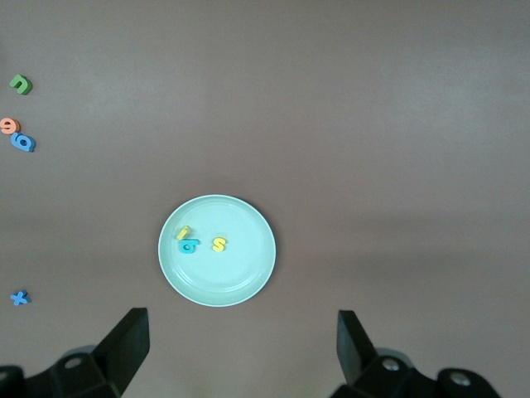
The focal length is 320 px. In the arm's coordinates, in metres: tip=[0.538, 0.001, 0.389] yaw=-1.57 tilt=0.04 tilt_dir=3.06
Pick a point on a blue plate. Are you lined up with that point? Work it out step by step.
Blue plate: at (212, 278)
Spot straight below the gripper: (259, 200)
Gap right in the picture: about -0.085 m
Gap up in the picture: about -0.139 m
Picture right, in the arm's axes = (cos(yaw), sin(yaw)) = (cos(-1.57), sin(-1.57)) = (0.001, -1.000)
Picture up, in the arm's axes = (-sin(yaw), cos(yaw)) = (1.000, 0.001)
Move = gap right * picture right + gap up * picture up = -0.085 * (0.001, -1.000) + (-0.139) * (1.000, 0.001) = (-0.139, 0.085) m
Target = tip + move = (0.538, 0.001) + (-0.139, 0.085) = (0.399, 0.086) m
Distance to move = sqrt((-0.139)^2 + 0.085^2) = 0.163 m
Lined up (within 0.02 m)? 0.163 >= 0.02, so no
